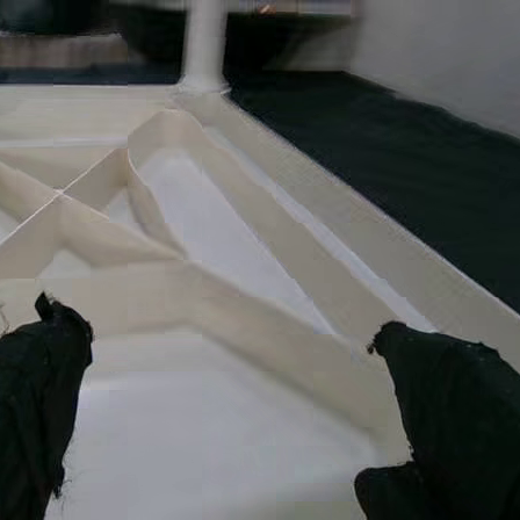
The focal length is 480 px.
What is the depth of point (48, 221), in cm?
24.5
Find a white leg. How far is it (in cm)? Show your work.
Position in the image: (206, 20)
Edge pixels: (185, 46), (224, 46)
Apparent size = 224 - 185 = 39 px
Actual size ≈ 3.9 cm
Depth = focal length * actual size / apparent size = 480 * 3.9 / 39 = 48.0 cm
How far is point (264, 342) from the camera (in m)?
0.209
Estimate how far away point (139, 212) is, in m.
0.303
